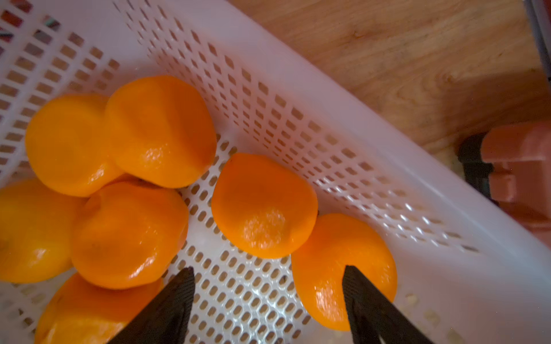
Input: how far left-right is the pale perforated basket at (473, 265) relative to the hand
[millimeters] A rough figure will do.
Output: From here, 107 millimeters right.
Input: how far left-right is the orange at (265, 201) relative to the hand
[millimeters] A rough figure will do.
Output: From here, 4 millimeters left.
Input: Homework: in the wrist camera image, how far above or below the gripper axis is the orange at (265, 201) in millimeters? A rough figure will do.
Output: Go 19 millimeters up.
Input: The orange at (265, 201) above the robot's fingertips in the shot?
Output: Yes.
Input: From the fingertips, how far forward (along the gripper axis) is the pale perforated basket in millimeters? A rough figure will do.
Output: Around 7 millimeters to go.
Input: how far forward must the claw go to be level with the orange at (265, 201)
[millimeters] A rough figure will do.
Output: The orange at (265, 201): 33 millimeters.
